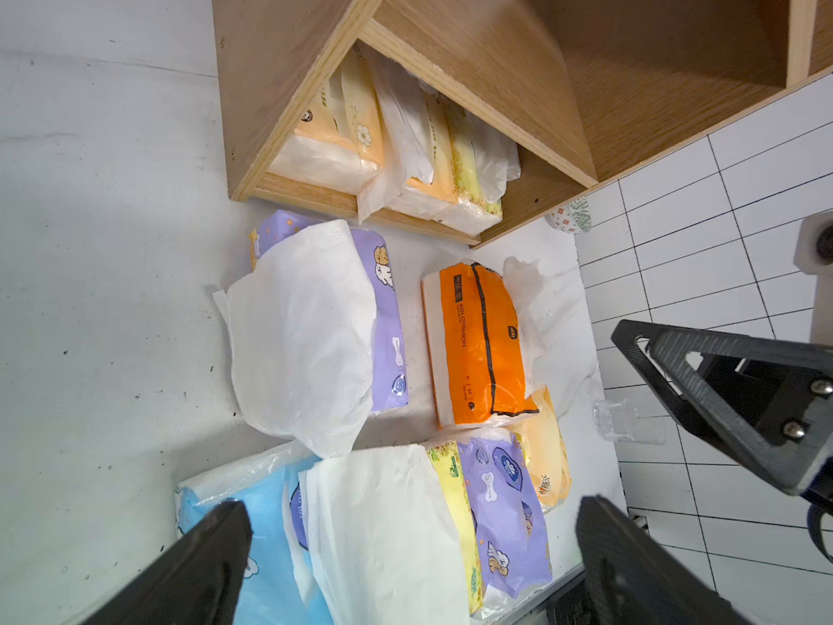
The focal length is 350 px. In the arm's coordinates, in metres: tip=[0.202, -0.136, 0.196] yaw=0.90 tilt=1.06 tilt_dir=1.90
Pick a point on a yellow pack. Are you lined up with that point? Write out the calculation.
Yellow pack: pixel (443, 454)
Spot straight below the gripper: (216, 482)
Offset right in the image: about 0.165 m
Offset up in the image: about 0.012 m
Image right, in the arm's axes = (cos(yaw), sin(yaw)) = (cos(0.90), sin(0.90)) = (0.622, 0.783)
Image up, in the arm's axes = (-sin(yaw), cos(yaw)) = (-0.783, 0.622)
Move = offset right * image right + offset up * image up = 0.165 * (0.622, 0.783) + 0.012 * (-0.783, 0.622) = (0.093, 0.137) m
New position = tip + move = (0.202, -0.136) + (0.093, 0.137) = (0.295, 0.001) m
Length of the move = sqrt(0.093^2 + 0.137^2) = 0.166 m
Lined up (within 0.02 m)? 0.166 >= 0.02, so no
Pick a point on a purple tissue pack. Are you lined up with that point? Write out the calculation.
Purple tissue pack: pixel (509, 524)
Spot straight below the gripper: (216, 482)
Offset right in the image: about 0.241 m
Offset up in the image: about -0.043 m
Image right, in the arm's axes = (cos(yaw), sin(yaw)) = (cos(0.90), sin(0.90)) = (0.622, 0.783)
Image up, in the arm's axes = (-sin(yaw), cos(yaw)) = (-0.783, 0.622)
Move = offset right * image right + offset up * image up = 0.241 * (0.622, 0.783) + (-0.043) * (-0.783, 0.622) = (0.184, 0.162) m
New position = tip + move = (0.202, -0.136) + (0.184, 0.162) = (0.386, 0.026) m
Length of the move = sqrt(0.184^2 + 0.162^2) = 0.245 m
Lined up (within 0.02 m)? 0.245 >= 0.02, so no
